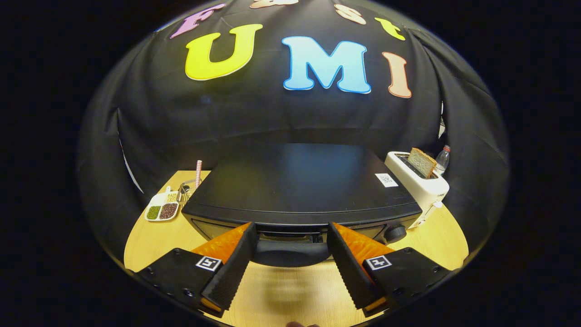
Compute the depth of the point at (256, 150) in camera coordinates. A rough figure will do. Close to 0.29 metres.
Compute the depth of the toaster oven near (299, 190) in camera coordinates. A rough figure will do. Close to 0.18 metres.
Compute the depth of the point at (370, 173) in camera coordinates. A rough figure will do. Close to 0.22 metres.
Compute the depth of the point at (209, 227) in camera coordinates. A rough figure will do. Close to 0.14 metres.
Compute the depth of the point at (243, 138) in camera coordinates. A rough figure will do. Close to 0.53 metres.
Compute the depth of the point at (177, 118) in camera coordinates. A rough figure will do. Close to 0.42 metres.
